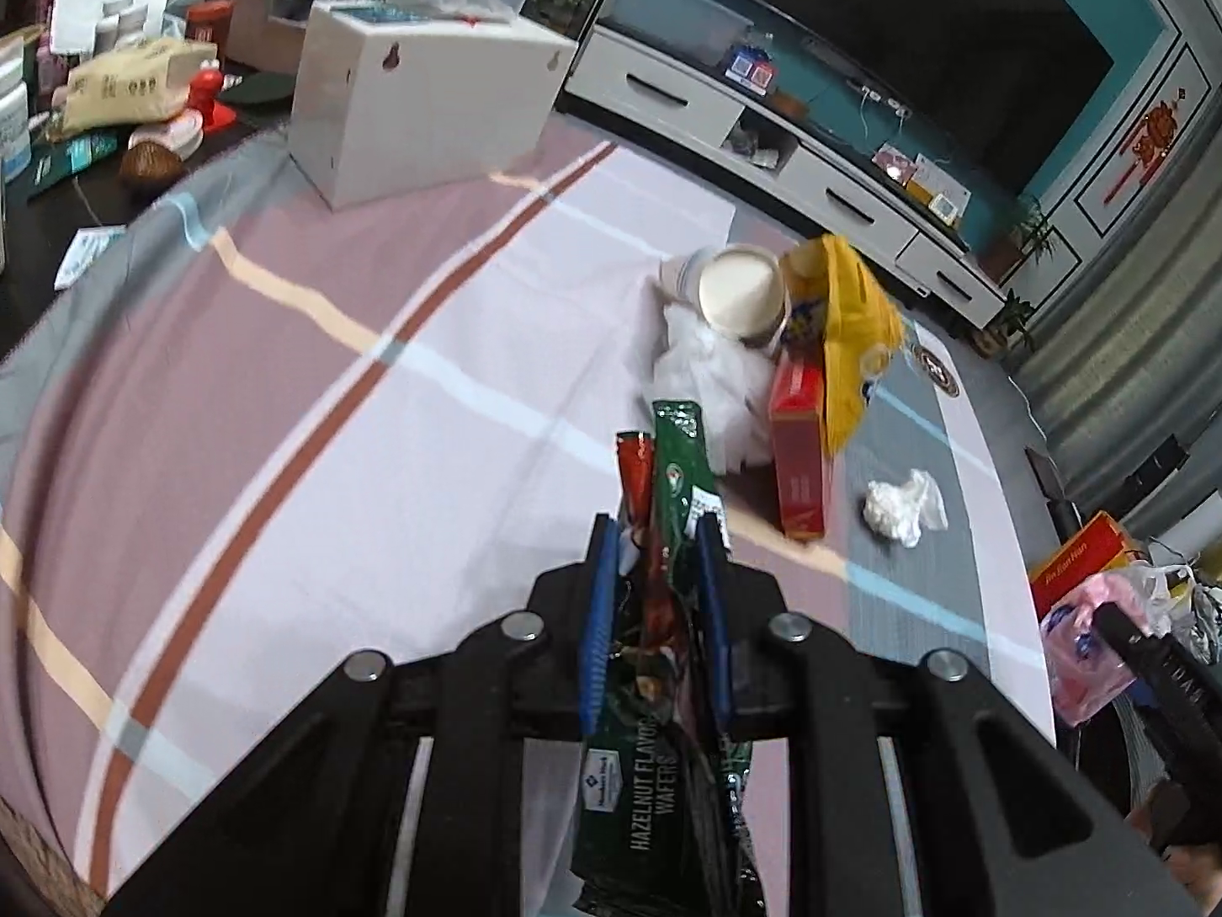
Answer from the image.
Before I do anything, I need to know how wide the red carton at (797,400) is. 0.024 meters
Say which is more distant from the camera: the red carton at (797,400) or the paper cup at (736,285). the paper cup
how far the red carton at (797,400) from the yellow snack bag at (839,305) 0.048 meters
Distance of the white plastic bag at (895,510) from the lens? 0.293 meters
